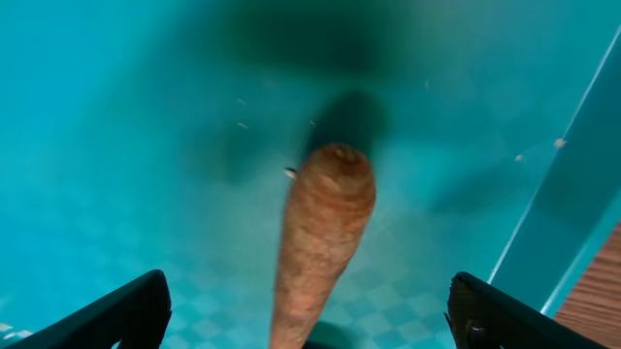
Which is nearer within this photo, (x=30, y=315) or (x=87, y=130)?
(x=87, y=130)

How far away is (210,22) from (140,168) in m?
0.062

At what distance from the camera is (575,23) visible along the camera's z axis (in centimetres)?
8.3

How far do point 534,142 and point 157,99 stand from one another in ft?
0.409

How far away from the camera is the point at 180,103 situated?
10.8 cm

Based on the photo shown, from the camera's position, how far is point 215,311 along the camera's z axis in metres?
0.152

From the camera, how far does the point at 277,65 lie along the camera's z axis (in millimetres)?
98

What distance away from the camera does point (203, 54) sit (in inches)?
3.94

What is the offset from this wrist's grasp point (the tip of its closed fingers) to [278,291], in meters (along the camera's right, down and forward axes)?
(-0.010, 0.008, 0.020)

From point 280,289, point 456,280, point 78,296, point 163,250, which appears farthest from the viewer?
point 78,296

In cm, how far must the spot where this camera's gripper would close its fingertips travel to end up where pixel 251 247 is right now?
4.3

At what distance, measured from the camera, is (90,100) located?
11.2 centimetres

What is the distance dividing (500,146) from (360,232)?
5.3 centimetres

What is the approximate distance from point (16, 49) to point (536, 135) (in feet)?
0.575

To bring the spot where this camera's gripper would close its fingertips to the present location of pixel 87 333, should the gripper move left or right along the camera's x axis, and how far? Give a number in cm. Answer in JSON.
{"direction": "left", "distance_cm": 4.3}

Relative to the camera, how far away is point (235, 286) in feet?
0.467

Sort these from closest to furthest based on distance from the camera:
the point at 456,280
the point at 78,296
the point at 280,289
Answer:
the point at 456,280
the point at 280,289
the point at 78,296

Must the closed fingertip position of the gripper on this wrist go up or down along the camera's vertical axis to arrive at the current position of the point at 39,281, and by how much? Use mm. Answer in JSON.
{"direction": "down", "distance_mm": 21}

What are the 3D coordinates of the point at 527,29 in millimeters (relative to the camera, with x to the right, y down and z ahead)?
(60, -39, 85)

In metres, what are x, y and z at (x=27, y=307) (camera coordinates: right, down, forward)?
(-0.154, 0.074, 0.172)

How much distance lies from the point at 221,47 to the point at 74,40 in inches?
2.02

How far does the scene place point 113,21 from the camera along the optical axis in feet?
0.326

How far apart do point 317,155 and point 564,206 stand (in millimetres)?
81

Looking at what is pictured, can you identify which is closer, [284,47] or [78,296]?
[284,47]

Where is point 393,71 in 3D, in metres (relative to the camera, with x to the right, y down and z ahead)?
(0.026, -0.031, 0.094)

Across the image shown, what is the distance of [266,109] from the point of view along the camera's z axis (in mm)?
105

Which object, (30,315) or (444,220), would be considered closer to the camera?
(444,220)
